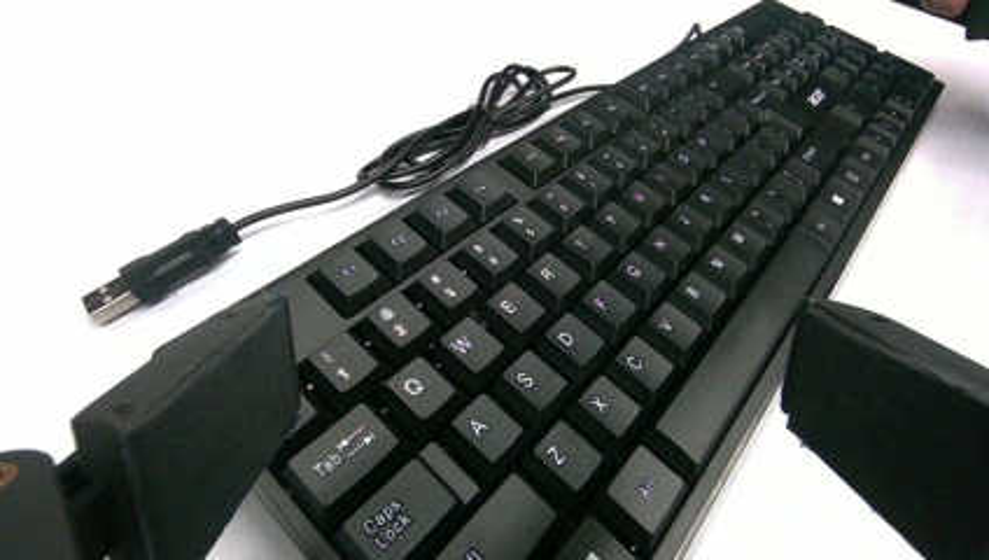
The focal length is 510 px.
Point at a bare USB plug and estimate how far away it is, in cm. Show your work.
Position in the image: (150, 278)
Opposite edges: (153, 256), (172, 291)
Apparent size = √((172 − 153)² + (291 − 256)²) = 40 px
Real size ≈ 1.2 cm
Distance from the camera = focal length × real size / apparent size = 510 × 1.2 / 40 = 15.3 cm
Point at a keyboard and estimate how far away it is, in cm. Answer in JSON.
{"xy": [539, 325], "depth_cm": 15.2}
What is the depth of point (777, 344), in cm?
16.5
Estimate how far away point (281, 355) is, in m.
0.082
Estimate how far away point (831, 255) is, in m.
0.199
